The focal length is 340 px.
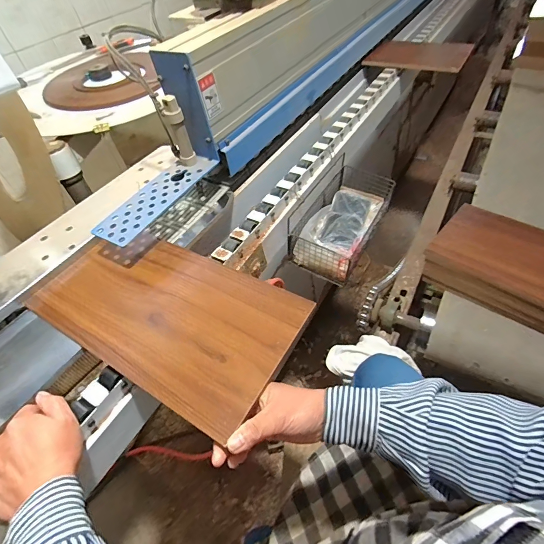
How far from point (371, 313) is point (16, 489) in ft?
1.995

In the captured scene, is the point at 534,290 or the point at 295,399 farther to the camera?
the point at 534,290

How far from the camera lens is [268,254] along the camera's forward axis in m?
0.637

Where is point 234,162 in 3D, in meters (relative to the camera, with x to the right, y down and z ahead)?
(-0.083, -0.243, 0.754)

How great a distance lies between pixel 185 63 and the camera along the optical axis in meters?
0.490

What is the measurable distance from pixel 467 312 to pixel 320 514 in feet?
1.506

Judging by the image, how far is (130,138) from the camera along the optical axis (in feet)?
8.469

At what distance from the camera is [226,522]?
109.0cm

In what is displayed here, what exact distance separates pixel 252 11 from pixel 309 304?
0.549 meters

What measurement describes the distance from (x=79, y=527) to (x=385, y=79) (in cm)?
109.1

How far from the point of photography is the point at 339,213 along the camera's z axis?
772 millimetres

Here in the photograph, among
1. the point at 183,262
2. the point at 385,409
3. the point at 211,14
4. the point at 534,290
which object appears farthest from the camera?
the point at 211,14

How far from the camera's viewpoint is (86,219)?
24.54 inches

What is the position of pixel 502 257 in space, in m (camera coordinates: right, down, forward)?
(0.450, -0.029, 0.650)

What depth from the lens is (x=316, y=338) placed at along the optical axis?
1460 mm

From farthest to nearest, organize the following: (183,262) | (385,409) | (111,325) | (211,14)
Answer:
(211,14) > (183,262) > (111,325) > (385,409)

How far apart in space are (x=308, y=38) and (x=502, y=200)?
0.712m

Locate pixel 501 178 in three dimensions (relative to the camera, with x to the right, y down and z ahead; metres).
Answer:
(0.668, -0.273, 0.958)

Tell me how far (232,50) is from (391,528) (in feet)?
2.649

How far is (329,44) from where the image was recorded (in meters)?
0.802

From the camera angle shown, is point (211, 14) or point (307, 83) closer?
point (211, 14)

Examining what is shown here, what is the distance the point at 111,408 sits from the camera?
1.433 ft
